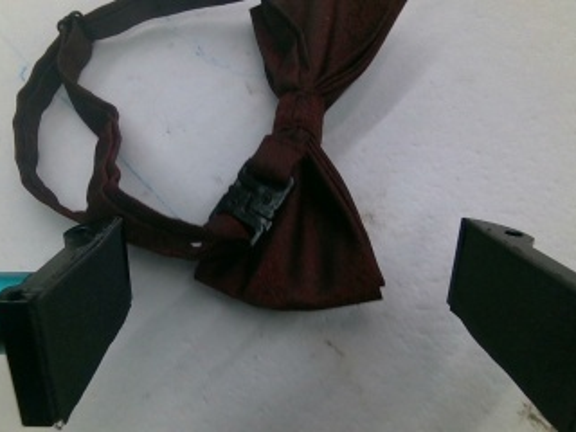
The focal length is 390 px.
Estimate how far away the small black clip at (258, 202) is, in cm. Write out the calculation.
Actual size ≈ 1.6 cm
Opposite edges: (232, 184), (274, 213)
Size in the image = sqrt((274 - 232)^2 + (213 - 184)^2) = 51 px
Depth = focal length * actual size / size in the image = 390 * 1.6 / 51 = 12.2 cm
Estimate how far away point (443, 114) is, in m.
0.139
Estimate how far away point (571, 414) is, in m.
0.063
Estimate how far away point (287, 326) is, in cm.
12.5
